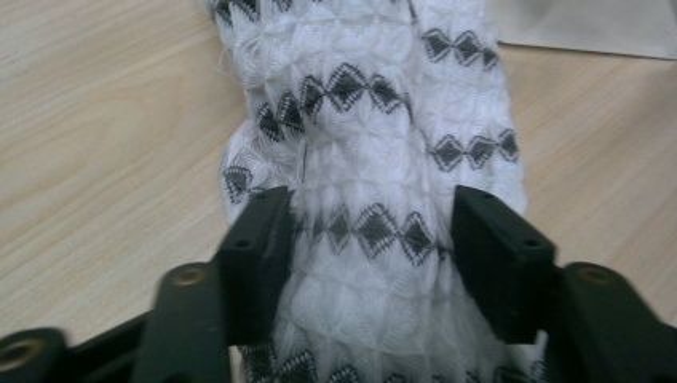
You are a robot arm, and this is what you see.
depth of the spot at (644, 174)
It's about 4.9 in away.
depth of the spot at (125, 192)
It's about 4.5 in away.
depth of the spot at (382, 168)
It's about 3.4 in away.
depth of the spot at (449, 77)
It's about 4.2 in away.
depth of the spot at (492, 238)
It's about 2.9 in away.
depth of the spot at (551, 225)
It's about 4.6 in away.
